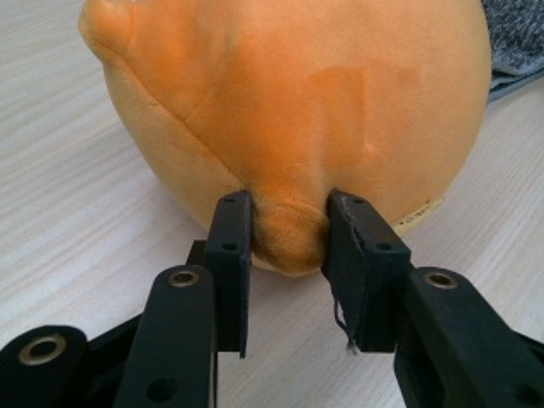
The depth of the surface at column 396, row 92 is 99mm.
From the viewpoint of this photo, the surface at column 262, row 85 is 90mm away.
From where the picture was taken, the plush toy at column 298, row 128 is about 93mm away.
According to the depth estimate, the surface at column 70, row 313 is 141mm from the camera.
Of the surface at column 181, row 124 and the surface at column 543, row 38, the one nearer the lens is the surface at column 181, row 124.
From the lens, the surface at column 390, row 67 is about 97mm away.
